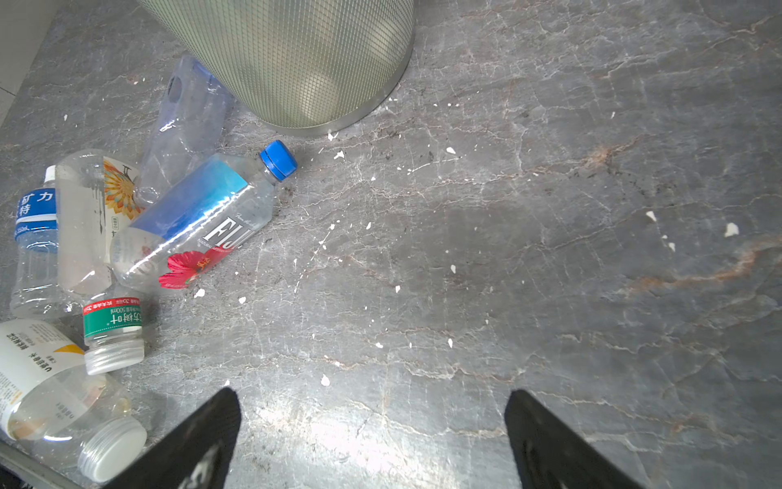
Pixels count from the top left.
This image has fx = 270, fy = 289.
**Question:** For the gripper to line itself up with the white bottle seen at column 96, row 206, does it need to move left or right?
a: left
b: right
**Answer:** a

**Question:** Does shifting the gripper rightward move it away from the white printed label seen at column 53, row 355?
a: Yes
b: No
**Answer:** a

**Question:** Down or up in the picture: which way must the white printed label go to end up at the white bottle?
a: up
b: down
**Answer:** a

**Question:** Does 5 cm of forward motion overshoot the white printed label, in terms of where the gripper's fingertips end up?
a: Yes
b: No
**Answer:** b

